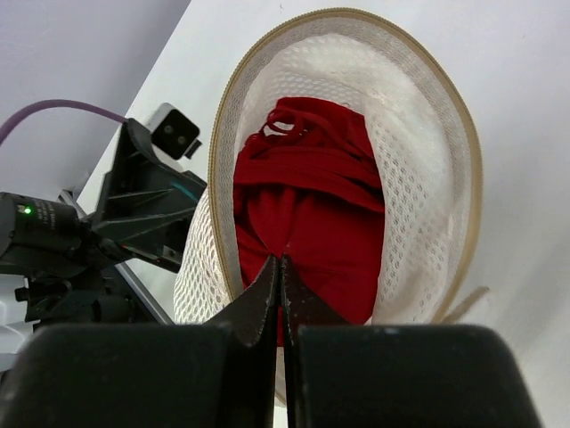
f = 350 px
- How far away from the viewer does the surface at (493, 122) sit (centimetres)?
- The depth is 36.1 cm.
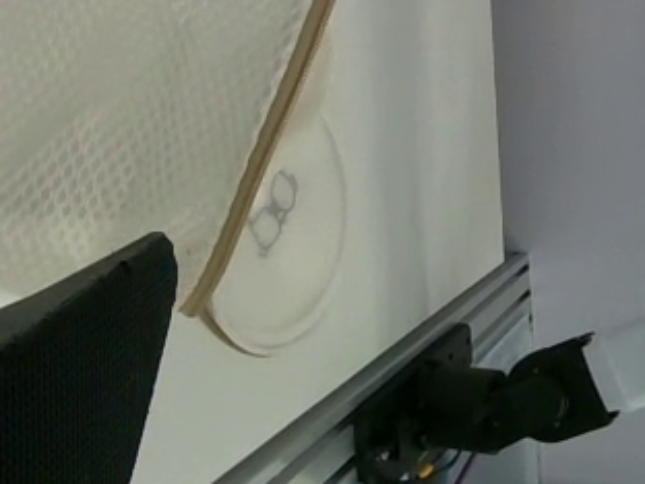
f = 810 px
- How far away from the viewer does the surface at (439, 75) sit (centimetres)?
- The depth is 67.6 cm.
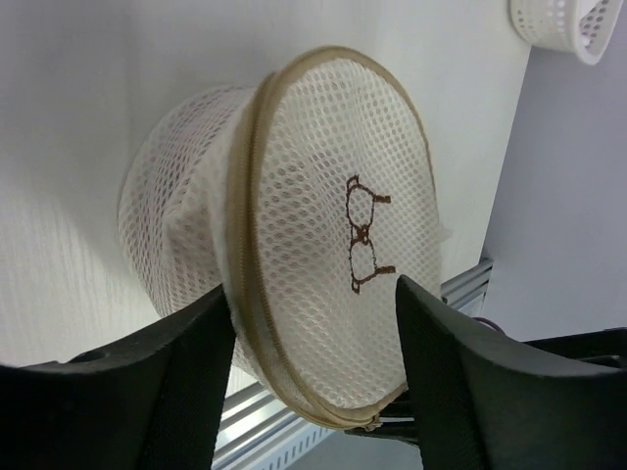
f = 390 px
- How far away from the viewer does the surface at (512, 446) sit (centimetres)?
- The depth is 6.3 cm.
